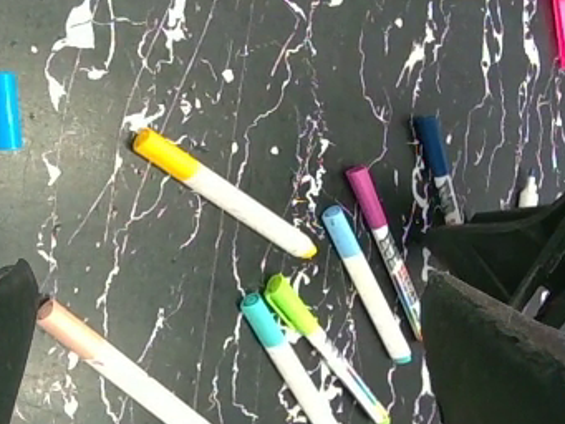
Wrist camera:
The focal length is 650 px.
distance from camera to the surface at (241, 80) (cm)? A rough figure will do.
33
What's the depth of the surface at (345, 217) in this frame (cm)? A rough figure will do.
39
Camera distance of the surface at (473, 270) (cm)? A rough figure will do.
41
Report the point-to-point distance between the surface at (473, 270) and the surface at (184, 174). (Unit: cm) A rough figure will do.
20
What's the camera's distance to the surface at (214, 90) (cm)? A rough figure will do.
32
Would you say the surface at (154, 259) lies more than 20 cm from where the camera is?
Yes.
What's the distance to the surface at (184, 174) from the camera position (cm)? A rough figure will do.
30
